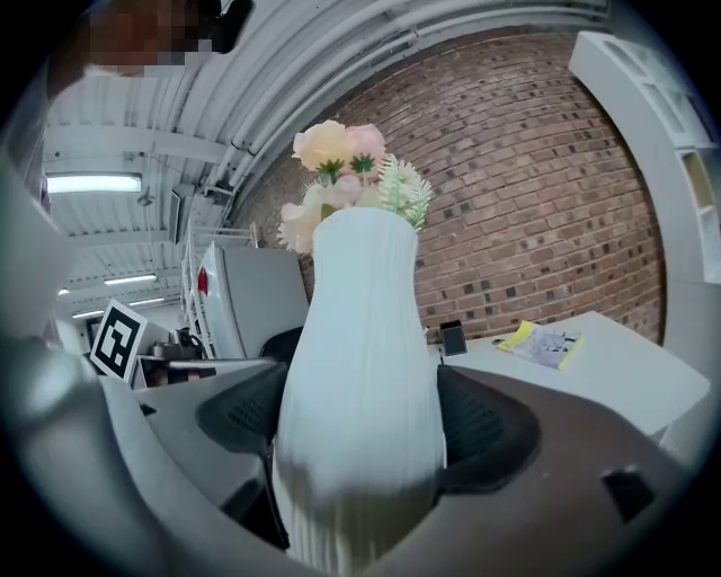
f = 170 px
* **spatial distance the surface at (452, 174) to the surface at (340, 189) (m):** 0.829
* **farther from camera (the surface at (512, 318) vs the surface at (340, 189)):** surface at (512, 318)
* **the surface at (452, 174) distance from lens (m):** 0.641
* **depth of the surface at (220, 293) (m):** 0.683
